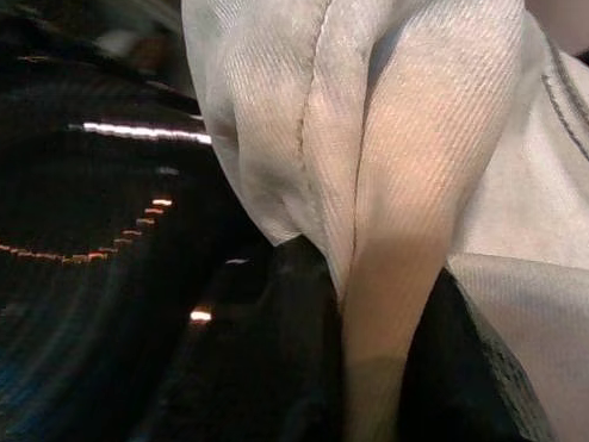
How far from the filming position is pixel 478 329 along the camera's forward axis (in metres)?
0.06

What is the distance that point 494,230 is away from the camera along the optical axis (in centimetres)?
10.8

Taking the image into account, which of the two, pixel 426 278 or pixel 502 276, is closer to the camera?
pixel 426 278

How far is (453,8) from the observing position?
0.08 meters

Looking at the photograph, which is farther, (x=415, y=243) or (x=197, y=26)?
(x=197, y=26)

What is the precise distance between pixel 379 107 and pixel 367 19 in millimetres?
14

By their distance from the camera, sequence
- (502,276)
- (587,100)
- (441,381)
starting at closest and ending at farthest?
(441,381) < (502,276) < (587,100)

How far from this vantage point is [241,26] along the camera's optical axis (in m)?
0.09

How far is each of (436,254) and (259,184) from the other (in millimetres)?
34

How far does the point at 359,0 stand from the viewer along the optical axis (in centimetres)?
7.3

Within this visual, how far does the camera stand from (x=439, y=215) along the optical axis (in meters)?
0.07

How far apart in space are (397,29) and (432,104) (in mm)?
15

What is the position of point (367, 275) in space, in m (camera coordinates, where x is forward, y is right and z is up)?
(0.067, 0.010, -0.008)

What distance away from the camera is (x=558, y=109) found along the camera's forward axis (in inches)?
5.10

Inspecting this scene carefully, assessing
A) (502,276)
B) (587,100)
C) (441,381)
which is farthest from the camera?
(587,100)

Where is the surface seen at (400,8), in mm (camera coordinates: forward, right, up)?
(75, 17, 34)

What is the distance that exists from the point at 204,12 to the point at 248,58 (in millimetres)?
29

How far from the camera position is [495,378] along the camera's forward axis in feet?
0.19

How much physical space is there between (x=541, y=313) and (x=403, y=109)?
0.152 feet

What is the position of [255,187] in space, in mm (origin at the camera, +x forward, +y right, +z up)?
(87, -7, 6)

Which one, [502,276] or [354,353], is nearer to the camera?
[354,353]

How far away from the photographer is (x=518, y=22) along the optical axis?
0.249 ft
